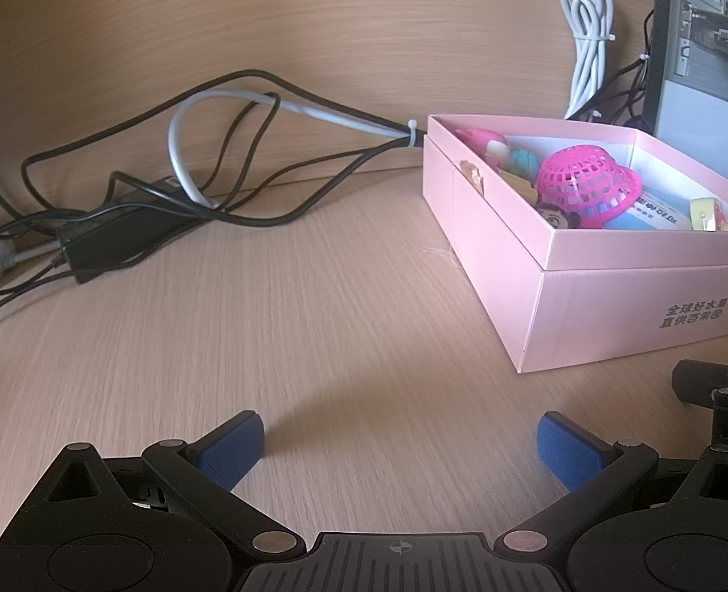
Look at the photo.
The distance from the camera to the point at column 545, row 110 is 15 inches.
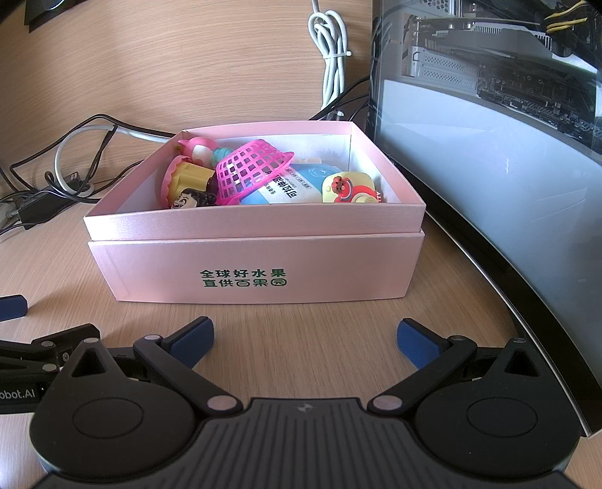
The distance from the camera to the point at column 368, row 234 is 6 inches.
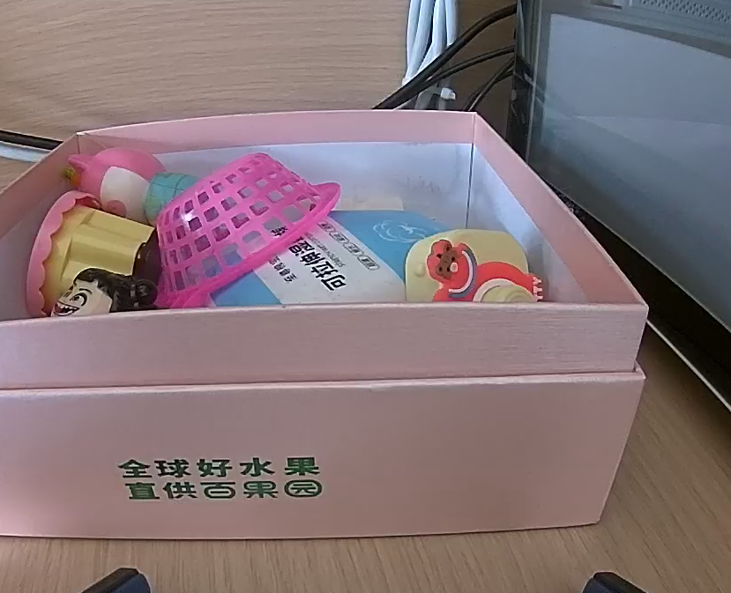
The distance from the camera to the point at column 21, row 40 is 13 inches.
